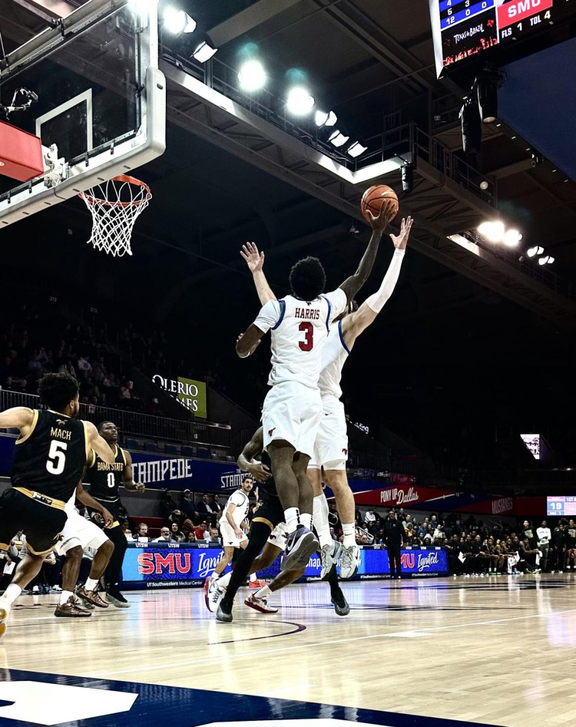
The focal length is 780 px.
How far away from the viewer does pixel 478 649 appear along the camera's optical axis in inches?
162

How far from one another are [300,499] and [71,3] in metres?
9.89

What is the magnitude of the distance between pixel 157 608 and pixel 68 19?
6242 millimetres

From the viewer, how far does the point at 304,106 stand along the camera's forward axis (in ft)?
55.6

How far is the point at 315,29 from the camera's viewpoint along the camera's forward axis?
16266 millimetres

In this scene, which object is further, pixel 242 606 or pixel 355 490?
pixel 355 490

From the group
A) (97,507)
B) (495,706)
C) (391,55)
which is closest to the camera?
(495,706)

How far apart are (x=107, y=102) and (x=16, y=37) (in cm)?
632

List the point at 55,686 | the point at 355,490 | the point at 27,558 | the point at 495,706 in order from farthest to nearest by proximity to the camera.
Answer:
the point at 355,490 → the point at 27,558 → the point at 55,686 → the point at 495,706

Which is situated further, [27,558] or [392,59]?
[392,59]

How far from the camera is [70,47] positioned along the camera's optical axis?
24.3 feet

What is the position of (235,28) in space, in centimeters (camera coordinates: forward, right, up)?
(1526, -104, 655)

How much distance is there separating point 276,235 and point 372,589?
42.3ft

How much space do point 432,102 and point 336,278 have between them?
9.07 m

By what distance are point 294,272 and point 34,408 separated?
14.2m

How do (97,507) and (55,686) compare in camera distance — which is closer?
(55,686)

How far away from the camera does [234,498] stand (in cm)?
1052

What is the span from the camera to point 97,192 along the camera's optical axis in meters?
12.8

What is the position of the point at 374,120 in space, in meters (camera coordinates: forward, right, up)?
(19.88, 2.22, 6.20)

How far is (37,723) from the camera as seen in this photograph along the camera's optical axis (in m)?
2.35

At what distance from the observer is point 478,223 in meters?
20.8

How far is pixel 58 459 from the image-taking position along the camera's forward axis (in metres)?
4.96

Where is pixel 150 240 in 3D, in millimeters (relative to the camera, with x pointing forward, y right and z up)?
(25797, -4539, 4058)
